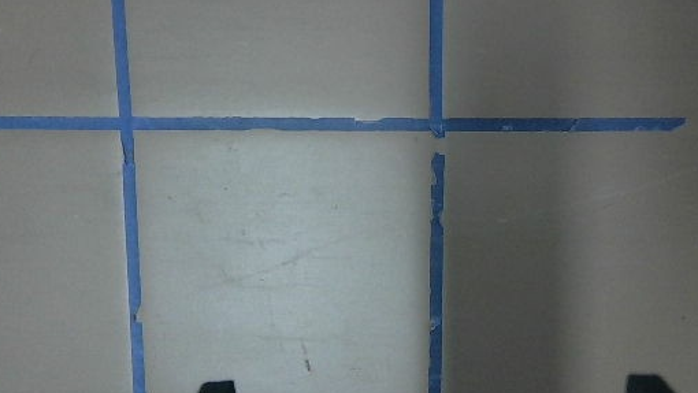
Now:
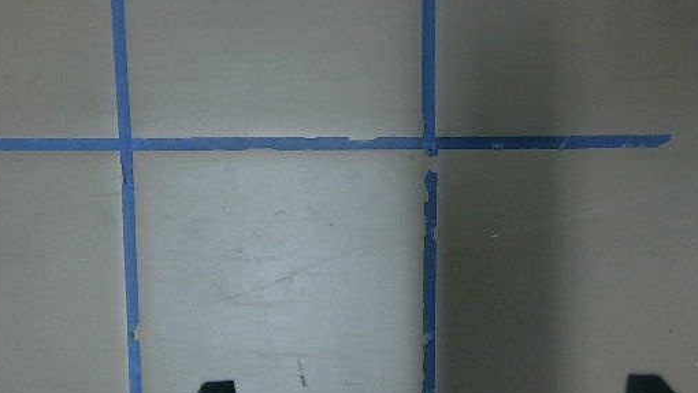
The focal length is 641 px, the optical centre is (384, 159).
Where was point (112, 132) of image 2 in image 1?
[112, 110]
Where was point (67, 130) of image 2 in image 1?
[68, 109]
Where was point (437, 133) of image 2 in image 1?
[444, 114]
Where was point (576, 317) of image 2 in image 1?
[586, 303]
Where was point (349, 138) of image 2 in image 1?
[354, 119]
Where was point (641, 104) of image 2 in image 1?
[655, 86]
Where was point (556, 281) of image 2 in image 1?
[565, 266]
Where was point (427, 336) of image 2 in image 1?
[434, 321]
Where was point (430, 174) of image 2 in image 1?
[437, 156]
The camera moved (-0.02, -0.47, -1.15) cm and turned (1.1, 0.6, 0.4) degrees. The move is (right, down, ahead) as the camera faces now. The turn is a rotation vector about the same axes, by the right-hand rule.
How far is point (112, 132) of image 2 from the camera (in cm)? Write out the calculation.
Match in image 1: (112, 110)
Lens distortion: small
Corrected for the turn = (112, 110) rotated by (-1.1, -0.6, -0.4) degrees = (104, 124)
Shift in x = 104 - 112 = -8 px, too small to triangulate
Estimated depth ≈ 50.1 cm
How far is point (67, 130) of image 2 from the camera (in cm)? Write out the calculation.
Match in image 1: (68, 109)
Lens distortion: small
Corrected for the turn = (68, 109) rotated by (-1.1, -0.6, -0.4) degrees = (60, 123)
Shift in x = 60 - 67 = -7 px, too small to triangulate
Estimated depth ≈ 50.2 cm
